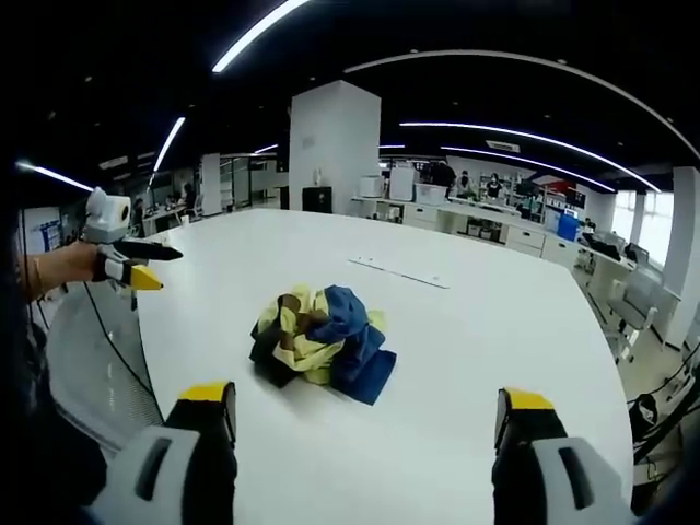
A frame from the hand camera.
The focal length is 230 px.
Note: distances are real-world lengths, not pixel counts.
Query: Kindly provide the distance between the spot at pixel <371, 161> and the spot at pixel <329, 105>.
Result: 1.112 metres
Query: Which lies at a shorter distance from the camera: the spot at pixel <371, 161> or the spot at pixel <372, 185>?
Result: The spot at pixel <372, 185>
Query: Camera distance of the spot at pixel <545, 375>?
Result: 0.254 metres
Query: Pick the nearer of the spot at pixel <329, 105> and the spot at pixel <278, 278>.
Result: The spot at pixel <278, 278>
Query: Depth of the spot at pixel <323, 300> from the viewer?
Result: 0.332 metres
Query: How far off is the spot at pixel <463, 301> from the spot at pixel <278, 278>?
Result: 0.438 metres
